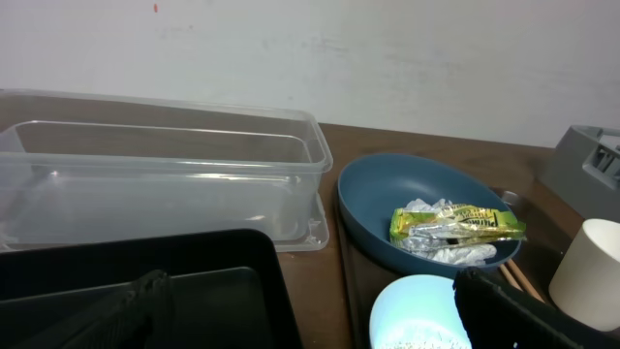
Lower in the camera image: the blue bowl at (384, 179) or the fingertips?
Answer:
In the camera image, the fingertips appear lower than the blue bowl at (384, 179).
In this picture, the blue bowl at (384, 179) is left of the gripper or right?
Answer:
Confirmed: right.
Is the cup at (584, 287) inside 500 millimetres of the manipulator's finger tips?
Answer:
Yes
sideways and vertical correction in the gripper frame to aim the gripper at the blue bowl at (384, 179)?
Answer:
It's 9.7 centimetres right and 12.2 centimetres down in the gripper's frame.
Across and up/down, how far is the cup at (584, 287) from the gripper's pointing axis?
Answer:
The alignment correction needed for the cup at (584, 287) in the end effector's frame is 24.3 centimetres right and 14.0 centimetres down.
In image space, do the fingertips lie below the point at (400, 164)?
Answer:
Yes.
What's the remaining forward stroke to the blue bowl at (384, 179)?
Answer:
Around 31.1 centimetres to go.
